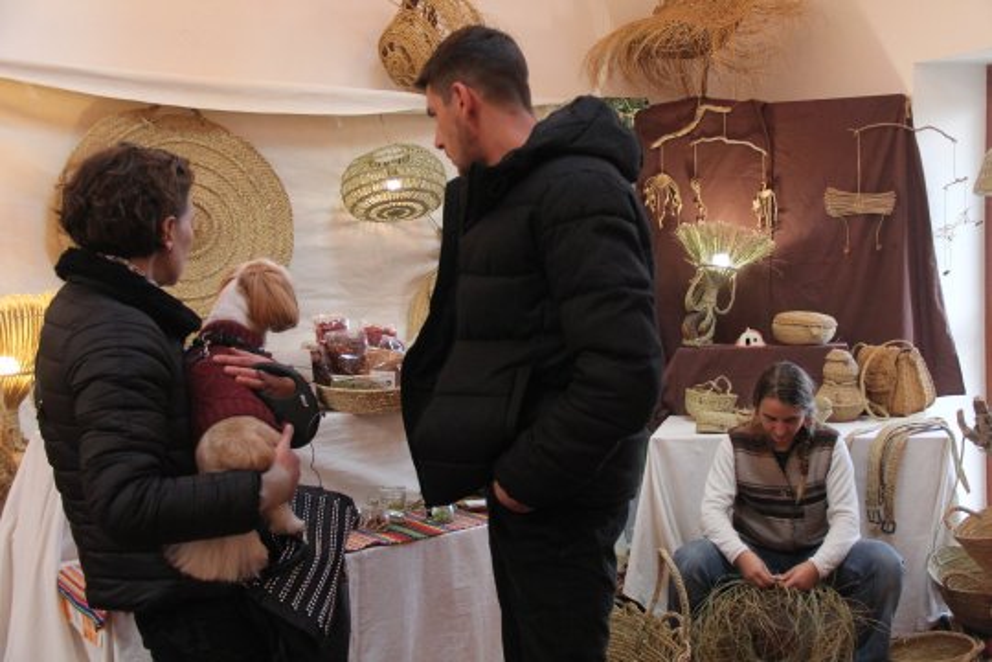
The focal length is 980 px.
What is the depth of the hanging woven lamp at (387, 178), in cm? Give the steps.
Opposite edges: (340, 182), (446, 182)
Real span ≈ 38.3 cm
Span in the image = 446 - 340 = 106 px
Depth = focal length * real span / span in the image = 980 * 38.3 / 106 = 354.1 cm
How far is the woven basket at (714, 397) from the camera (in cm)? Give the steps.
Opposite edges: (684, 406), (738, 396)
Real span ≈ 20.3 cm
Span in the image = sqrt((738 - 684)^2 + (406 - 396)^2) = 55 px
Depth = focal length * real span / span in the image = 980 * 20.3 / 55 = 361.7 cm
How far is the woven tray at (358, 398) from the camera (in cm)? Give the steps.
Opposite edges: (318, 397), (400, 399)
Real span ≈ 23.4 cm
Span in the image = sqrt((400 - 318)^2 + (399 - 397)^2) = 82 px
Depth = focal length * real span / span in the image = 980 * 23.4 / 82 = 279.7 cm
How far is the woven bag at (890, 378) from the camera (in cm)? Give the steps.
Opposite edges: (858, 381), (933, 381)
Real span ≈ 28.5 cm
Span in the image = 933 - 858 = 75 px
Depth = focal length * real span / span in the image = 980 * 28.5 / 75 = 372.4 cm
